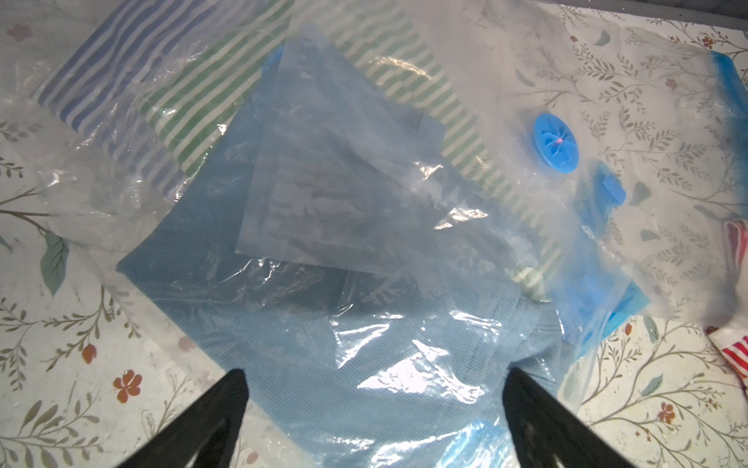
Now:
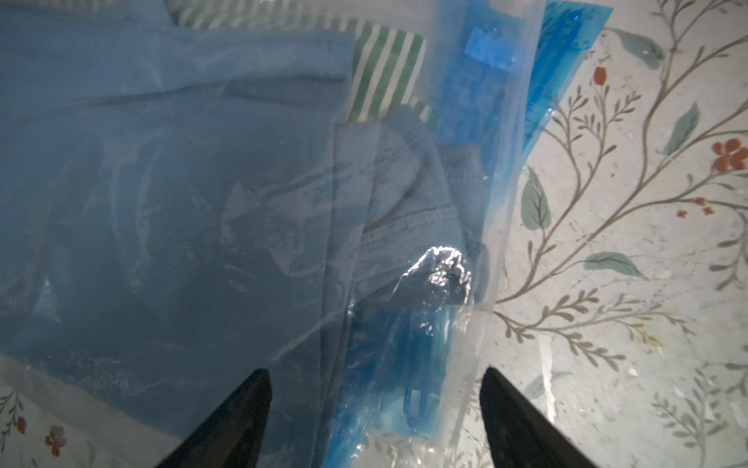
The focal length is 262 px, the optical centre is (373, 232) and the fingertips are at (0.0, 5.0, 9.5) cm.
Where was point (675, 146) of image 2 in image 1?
[647, 393]
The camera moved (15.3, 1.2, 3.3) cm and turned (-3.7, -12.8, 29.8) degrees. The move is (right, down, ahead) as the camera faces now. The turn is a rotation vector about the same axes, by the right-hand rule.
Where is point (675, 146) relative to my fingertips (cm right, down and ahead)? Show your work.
In image 1: (647, 393)
Lens distortion: small
Without the rotation = (647, 393) rotated by (3.7, 12.8, -29.8) degrees = (864, 199)
Parallax in x = 864 - 675 = 189 px
Pixels from centre = 864 - 373 = 491 px
Depth = (focal length × move right - pixels from centre × move ahead) / parallax = (262 × 15.3 - 491 × 3.3) / 189 = (4008.6 - 1620.3) / 189 = 2388.3 / 189 = 12.6 cm
Right of the camera ≈ 14.6 cm
Down from the camera ≈ -3.9 cm
From the fingertips = (right, down, depth) - fingertips = (14.6, -3.9, 12.6) - (0.0, 5.0, 9.5) = (14.6, -8.9, 3.1) cm
Would the fingertips close on that exact spot? no
